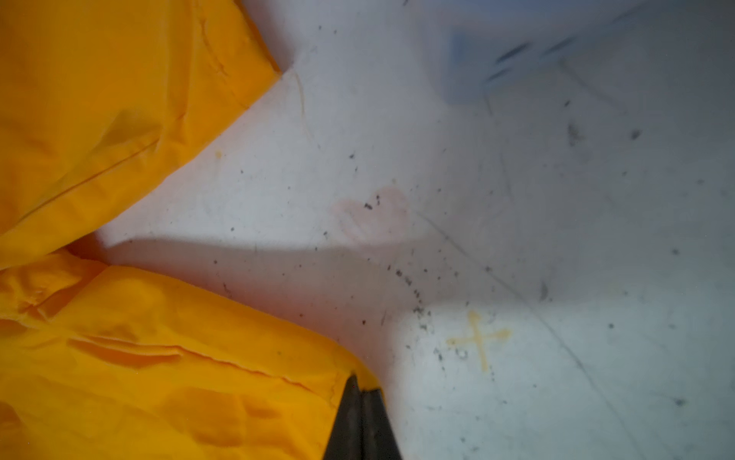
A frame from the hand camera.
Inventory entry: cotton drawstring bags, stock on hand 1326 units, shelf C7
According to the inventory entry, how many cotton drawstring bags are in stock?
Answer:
1326 units
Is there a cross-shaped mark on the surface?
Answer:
Yes, there is a cross-shaped mark on the surface.
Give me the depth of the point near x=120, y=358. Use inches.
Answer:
6.1
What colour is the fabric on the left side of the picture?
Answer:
Yellow-orange
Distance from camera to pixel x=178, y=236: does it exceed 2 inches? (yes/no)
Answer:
Yes.
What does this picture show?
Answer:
Yellow-orange fabric lies on a speckled, scratched white surface, with a blurry bluish translucent object at the top and a dark pointed gripper tip at the bottom.
